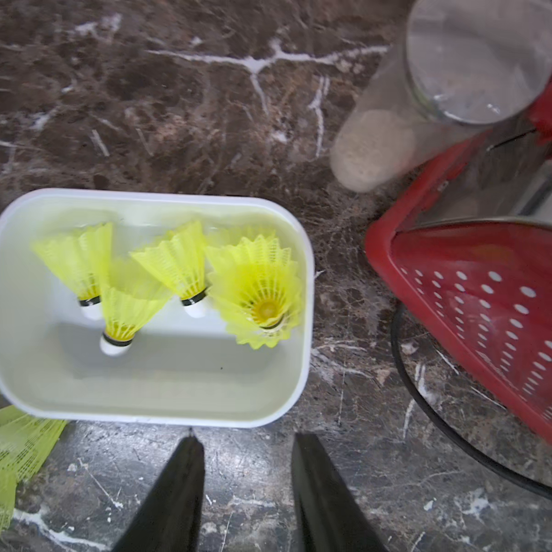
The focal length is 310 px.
If a plan requires the shuttlecock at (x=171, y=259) to be left of the gripper in the camera view, is that requirement met?
Answer:
yes
Cropping away the half of the image without the shuttlecock, which half would be kept, left or right?
Answer:
left
